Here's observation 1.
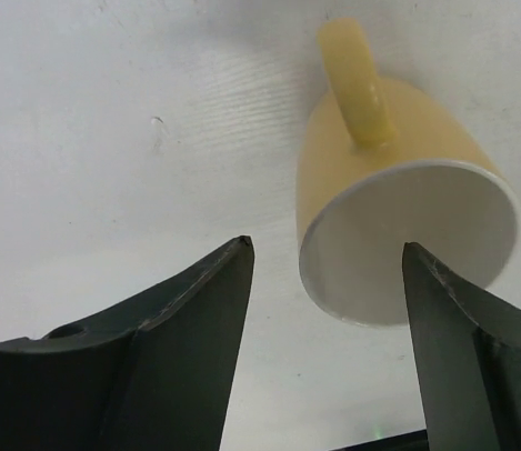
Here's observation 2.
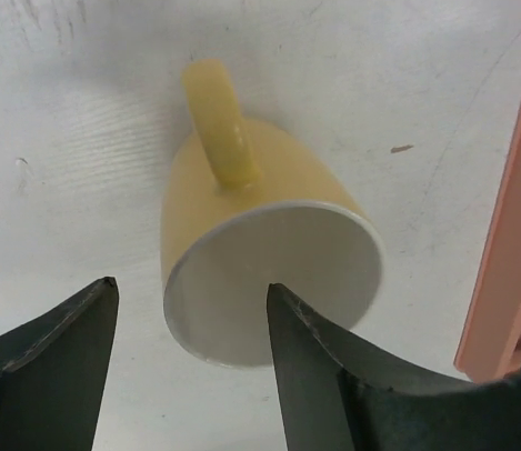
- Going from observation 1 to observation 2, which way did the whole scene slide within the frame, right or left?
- left
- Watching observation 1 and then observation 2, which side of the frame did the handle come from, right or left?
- right
